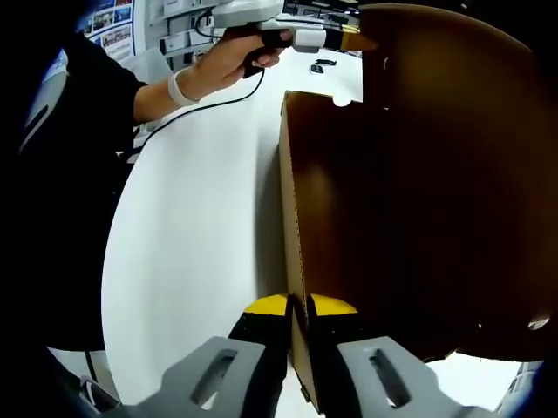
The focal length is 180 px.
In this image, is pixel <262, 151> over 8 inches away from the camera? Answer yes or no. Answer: Yes.
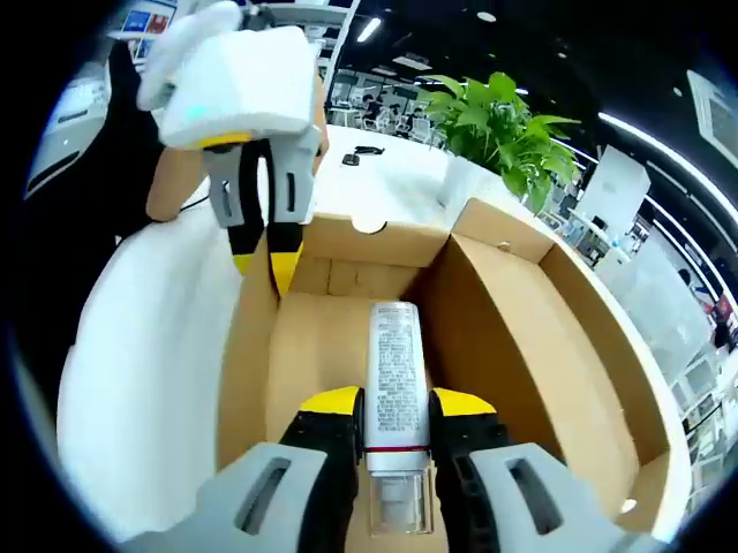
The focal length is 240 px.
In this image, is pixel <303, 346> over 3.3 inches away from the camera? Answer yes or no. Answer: Yes.
